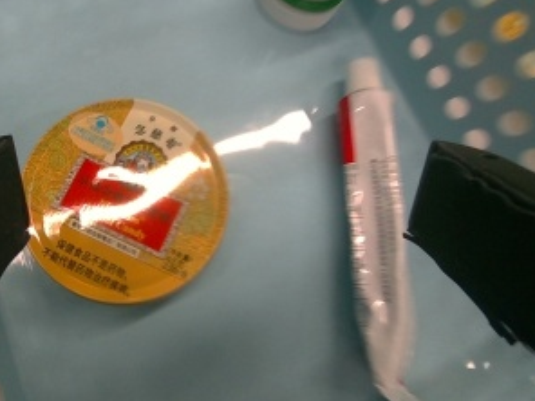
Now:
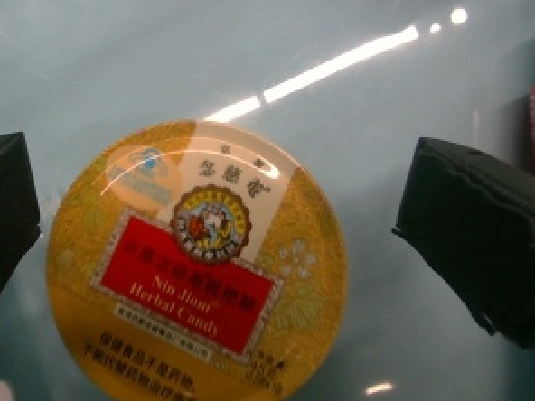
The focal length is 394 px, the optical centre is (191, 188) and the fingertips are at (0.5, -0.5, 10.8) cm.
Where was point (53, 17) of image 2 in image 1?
[24, 33]
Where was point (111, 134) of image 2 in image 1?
[73, 106]
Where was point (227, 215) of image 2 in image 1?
[152, 160]
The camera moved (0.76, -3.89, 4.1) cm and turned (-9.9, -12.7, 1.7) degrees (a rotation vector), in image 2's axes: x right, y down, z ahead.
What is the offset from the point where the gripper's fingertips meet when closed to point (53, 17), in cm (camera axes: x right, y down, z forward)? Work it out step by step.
In image 1: (24, 33)
Lens distortion: small
With the camera's turn undone = (24, 33) rotated by (9.9, 12.7, -1.7) degrees = (105, -34)
Shift in x = 105 - 53 = 52 px
Pixels from centre = 105 - 191 = -86 px
Depth = (focal length × move right - pixels from centre × move ahead) / shift = (394 × 0.76 - (-86) × 4.1) / 52 = (299.44 - (-352.6)) / 52 = 652.04 / 52 = 12.5 cm
Right of the camera = (x - centre x) × depth / focal length = (53 - 191) × 12.5 / 394 = -4.4 cm
Down from the camera = (y - centre y) × depth / focal length = (17 - 188) × 12.5 / 394 = -5.4 cm
From the fingertips = (right, down, depth) - fingertips = (-4.4, -5.4, 12.5) - (0.5, -0.5, 10.8) = (-4.9, -4.9, 1.7) cm
Between the fingers? no
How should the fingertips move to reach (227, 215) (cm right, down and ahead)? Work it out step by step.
In image 1: (152, 160)
Lens distortion: small
With the camera's turn undone = (152, 160) rotated by (9.9, 12.7, -1.7) degrees = (238, 89)
Shift in y = 89 - 215 = -126 px
Pixels from centre = 89 - 188 = -99 px
Depth = (focal length × move down - pixels from centre × move ahead) / shift = (394 × (-3.89) - (-99) × 4.1) / (-126) = (-1532.66 - (-405.9)) / (-126) = -1126.76 / (-126) = 8.9 cm
Right of the camera = (x - centre x) × depth / focal length = (227 - 191) × 8.9 / 394 = 0.8 cm
Down from the camera = (y - centre y) × depth / focal length = (215 - 188) × 8.9 / 394 = 0.6 cm
From the fingertips = (right, down, depth) - fingertips = (0.8, 0.6, 8.9) - (0.5, -0.5, 10.8) = (0.3, 1.1, -1.9) cm
Between the fingers? yes
